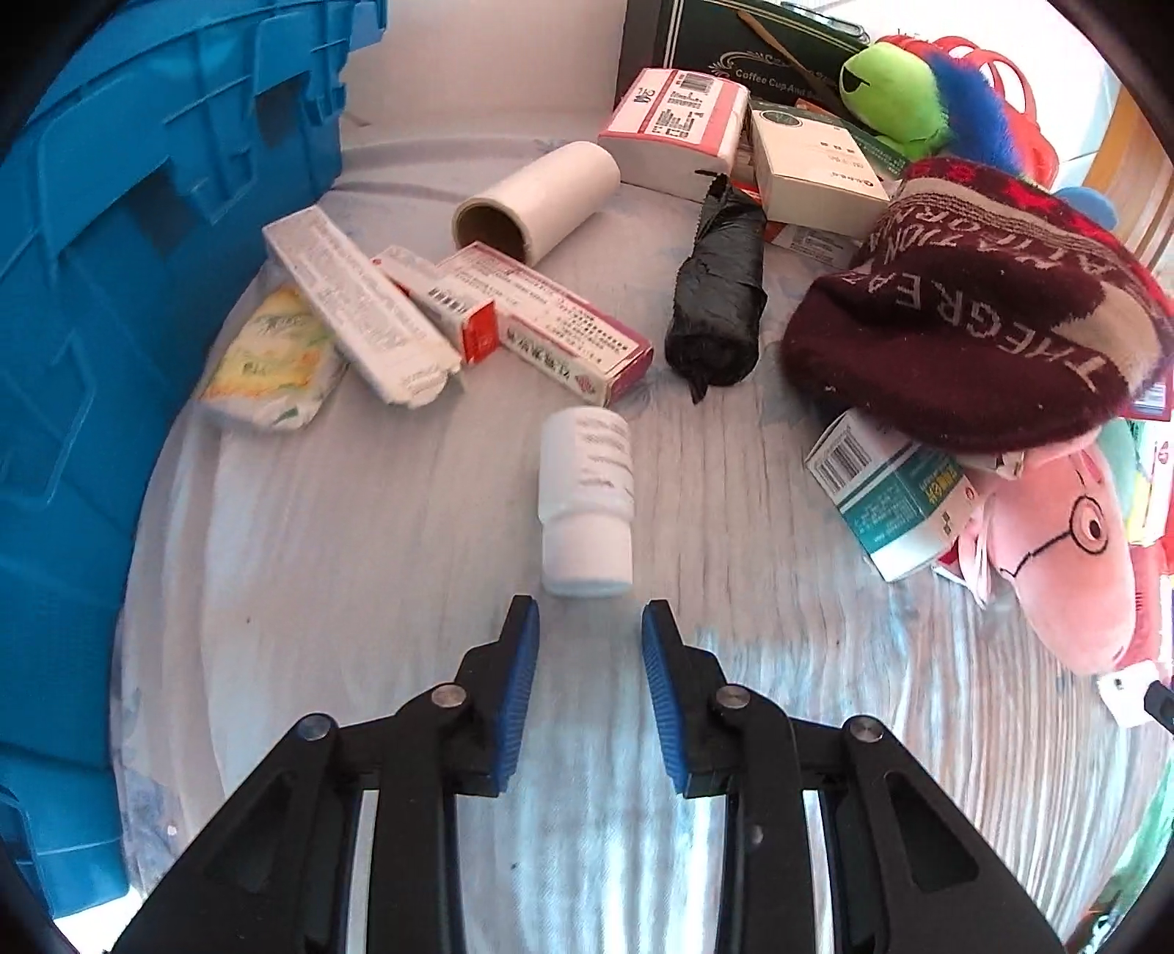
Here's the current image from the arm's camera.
Could you work out the distance between the striped table at (331, 588) and the white bottle at (588, 500)? No need to be exact.
84 mm
The white bottle at (588, 500): how long? No need to be exact.
53 mm
The white bottle at (588, 500) — how wide is it in reality? No need to be exact.
26 mm
